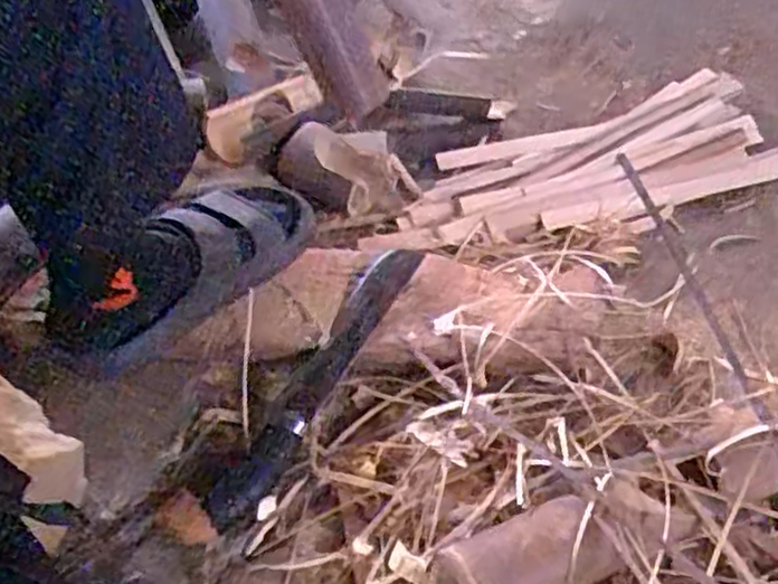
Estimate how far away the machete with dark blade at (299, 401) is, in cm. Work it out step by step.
Endpoints: (425, 258), (182, 539)
Actual span ≈ 33.6 cm
Span in the image = √((425 - 182)² + (539 - 258)²) = 371 px
Focal length ≈ 780 px
Depth = focal length × actual span / span in the image = 780 × 33.6 / 371 = 70.6 cm
